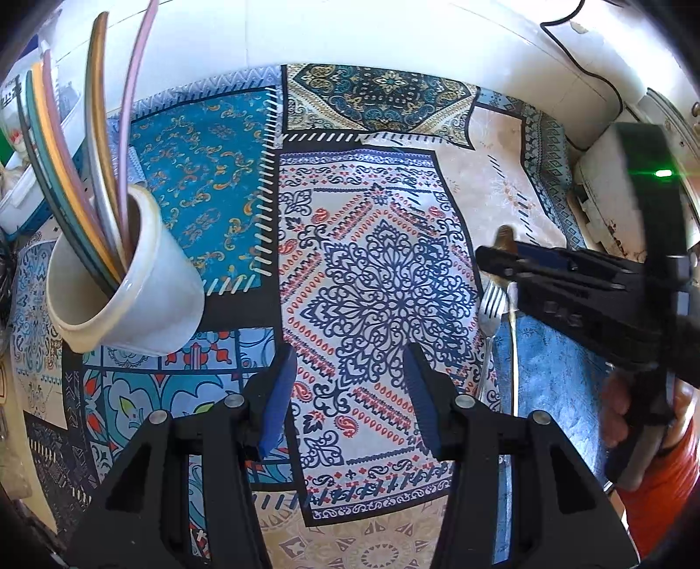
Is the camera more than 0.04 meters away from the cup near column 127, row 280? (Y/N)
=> Y
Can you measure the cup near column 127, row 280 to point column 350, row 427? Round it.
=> 0.16 meters
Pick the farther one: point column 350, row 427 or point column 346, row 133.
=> point column 346, row 133
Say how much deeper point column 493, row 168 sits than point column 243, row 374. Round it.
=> 0.12 meters
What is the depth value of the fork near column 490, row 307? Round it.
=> 0.21 meters
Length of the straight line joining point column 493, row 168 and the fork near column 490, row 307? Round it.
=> 0.19 meters
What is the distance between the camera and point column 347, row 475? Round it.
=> 0.15 meters
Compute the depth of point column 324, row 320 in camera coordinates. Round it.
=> 0.19 meters
